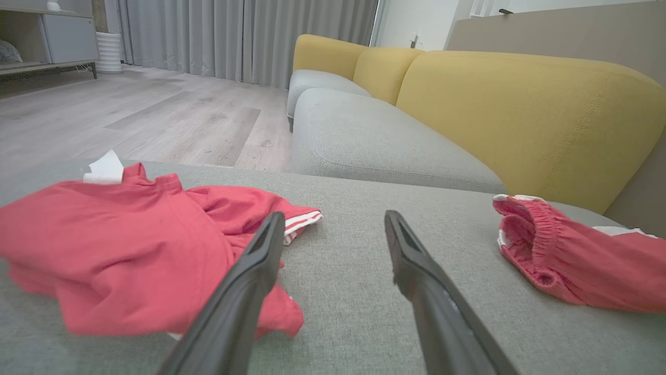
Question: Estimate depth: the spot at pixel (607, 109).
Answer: 54.9 cm.

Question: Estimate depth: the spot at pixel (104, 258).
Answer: 13.4 cm.

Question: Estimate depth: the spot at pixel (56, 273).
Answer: 13.0 cm.

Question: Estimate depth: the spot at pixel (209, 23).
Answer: 286.5 cm.

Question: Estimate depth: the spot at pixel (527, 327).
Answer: 20.0 cm.

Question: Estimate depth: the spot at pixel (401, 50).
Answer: 163.9 cm.

